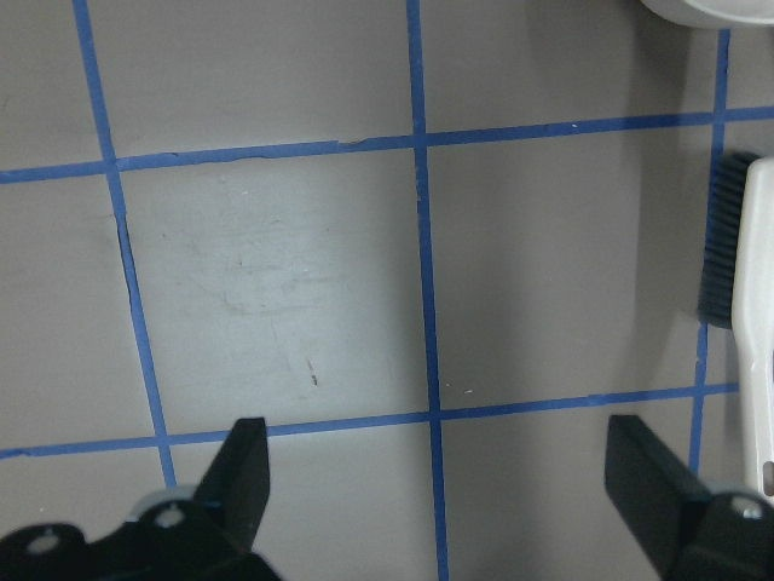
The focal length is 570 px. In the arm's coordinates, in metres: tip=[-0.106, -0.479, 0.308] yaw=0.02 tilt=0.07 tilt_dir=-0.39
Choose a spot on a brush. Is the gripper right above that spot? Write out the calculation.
Brush: pixel (750, 303)
Going straight down, the gripper lands at: (394, 248)
Error right in the image ≈ 0.268 m
Error up in the image ≈ -0.041 m
Image right, in the arm's axes = (cos(yaw), sin(yaw)) = (cos(0.02), sin(0.02)) = (1.000, 0.020)
Image up, in the arm's axes = (-sin(yaw), cos(yaw)) = (-0.020, 1.000)
Move = error right × image right + error up × image up = 0.268 × (1.000, 0.020) + (-0.041) × (-0.020, 1.000) = (0.269, -0.036) m
Goal = tip + move = (-0.106, -0.479) + (0.269, -0.036) = (0.163, -0.515) m
Length of the move = √(0.269² + (-0.036)²) = 0.271 m
Lined up (within 0.02 m)? 0.271 ≥ 0.02, so no
